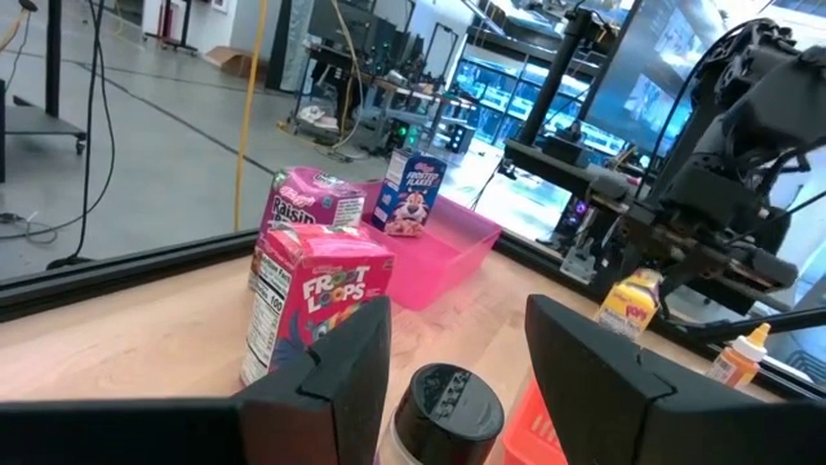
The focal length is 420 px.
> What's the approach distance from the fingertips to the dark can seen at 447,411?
It's 30 mm.
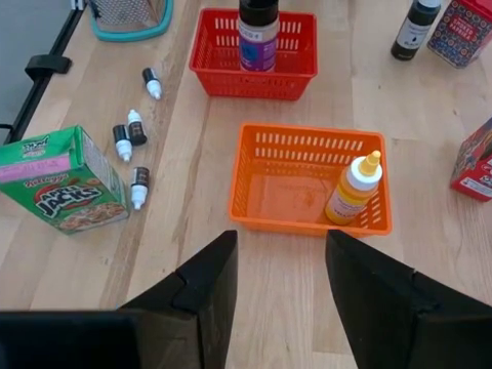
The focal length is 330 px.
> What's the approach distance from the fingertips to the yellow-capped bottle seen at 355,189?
It's 176 mm.
